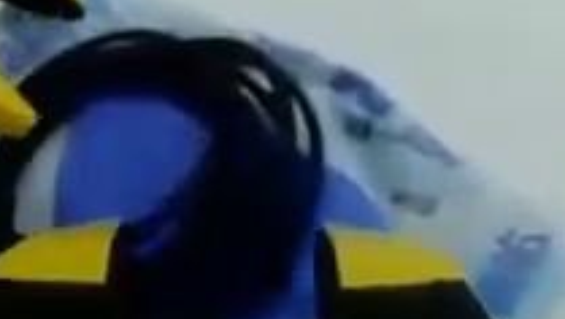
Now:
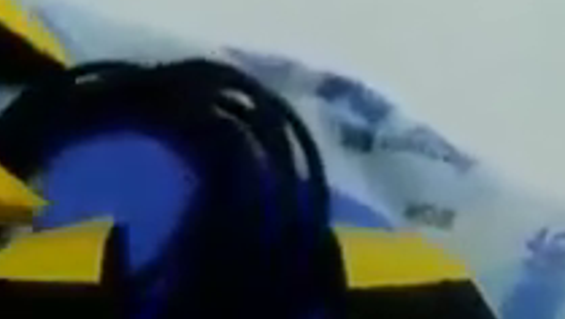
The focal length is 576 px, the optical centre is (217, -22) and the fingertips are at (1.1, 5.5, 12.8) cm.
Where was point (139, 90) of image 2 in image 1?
[169, 60]
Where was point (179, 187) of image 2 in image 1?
[192, 146]
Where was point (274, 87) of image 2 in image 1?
[292, 73]
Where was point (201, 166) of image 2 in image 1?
[213, 128]
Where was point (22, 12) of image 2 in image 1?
out of view
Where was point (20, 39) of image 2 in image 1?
out of view
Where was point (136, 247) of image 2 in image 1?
[144, 204]
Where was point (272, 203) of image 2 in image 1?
[273, 168]
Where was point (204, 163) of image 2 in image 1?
[216, 126]
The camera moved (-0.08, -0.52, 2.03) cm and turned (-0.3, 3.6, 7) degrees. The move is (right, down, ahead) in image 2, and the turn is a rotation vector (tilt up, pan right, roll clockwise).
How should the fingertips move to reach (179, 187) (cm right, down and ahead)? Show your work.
Same point in image 1: (192, 146)
Lens distortion: too large to triangulate
Depth by eye ≈ 14.8 cm
Right of the camera ≈ -1.0 cm
Down from the camera ≈ 5.7 cm
From the fingertips = (right, down, depth) - fingertips = (-1.0, 5.7, 14.8) - (1.1, 5.5, 12.8) = (-2.1, 0.2, 2.0) cm
Is that point where the fingertips would close? no
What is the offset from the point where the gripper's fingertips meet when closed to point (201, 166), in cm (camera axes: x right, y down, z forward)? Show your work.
Same point in image 1: (213, 128)
Lens distortion: small
Without the rotation = (213, 128) rotated by (0.3, -3.6, -7) degrees = (195, 127)
Parallax in y = 127 - 166 = -39 px
Pixels from centre = 127 - (-22) = 149 px
Depth = (focal length · move down - pixels from centre · move ahead) / parallax = (576 · (-0.52) - 149 · 2.03) / (-39) = (-299.52 - 302.47) / (-39) = -601.99 / (-39) = 15.4 cm
Right of the camera ≈ -0.4 cm
Down from the camera ≈ 5.2 cm
From the fingertips = (right, down, depth) - fingertips = (-0.4, 5.2, 15.4) - (1.1, 5.5, 12.8) = (-1.5, -0.3, 2.6) cm
Is that point where the fingertips would close? no
